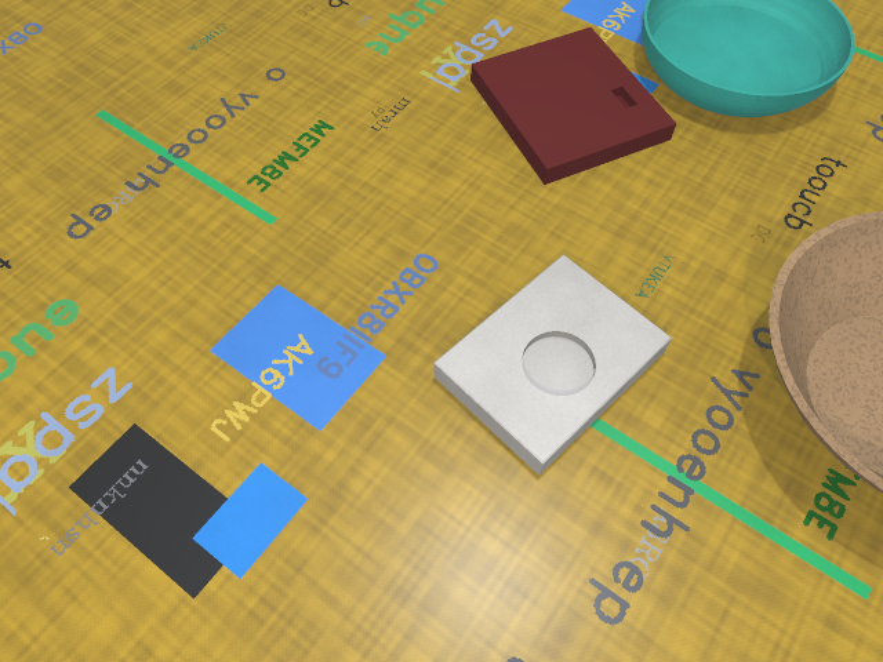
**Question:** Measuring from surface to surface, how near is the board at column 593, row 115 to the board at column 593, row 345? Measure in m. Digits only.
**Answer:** 0.044

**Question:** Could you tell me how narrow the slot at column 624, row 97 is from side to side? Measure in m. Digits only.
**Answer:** 0.006

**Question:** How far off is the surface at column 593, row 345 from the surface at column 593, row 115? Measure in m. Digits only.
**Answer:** 0.115

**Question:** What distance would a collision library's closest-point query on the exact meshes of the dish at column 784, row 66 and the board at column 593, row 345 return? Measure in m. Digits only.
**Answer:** 0.104

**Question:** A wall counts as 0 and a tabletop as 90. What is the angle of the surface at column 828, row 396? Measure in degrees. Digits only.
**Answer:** 90

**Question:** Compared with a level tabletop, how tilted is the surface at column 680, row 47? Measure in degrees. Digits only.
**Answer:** 0

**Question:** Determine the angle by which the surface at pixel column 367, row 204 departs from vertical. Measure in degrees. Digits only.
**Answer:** 90

